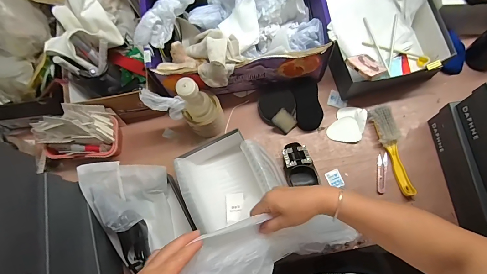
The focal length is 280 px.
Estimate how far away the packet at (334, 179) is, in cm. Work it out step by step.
Opposite edges: (332, 169), (342, 188)
True size ≈ 5.1 cm
Size in pixels = √((342 - 332)² + (188 - 169)²) = 21 px
Depth = focal length · true size / size in pixels = 280 · 5.1 / 21 = 68.0 cm
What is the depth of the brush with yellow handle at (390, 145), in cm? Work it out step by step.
Opposite edges: (377, 105), (412, 199)
True size ≈ 24.6 cm
Size in pixels = √((412 - 377)² + (199 - 105)²) = 100 px
Depth = focal length · true size / size in pixels = 280 · 24.6 / 100 = 68.9 cm
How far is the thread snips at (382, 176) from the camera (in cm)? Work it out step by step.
Opposite edges: (383, 153), (382, 194)
True size ≈ 10.3 cm
Size in pixels = √((383 - 382)² + (194 - 153)²) = 41 px
Depth = focal length · true size / size in pixels = 280 · 10.3 / 41 = 70.3 cm
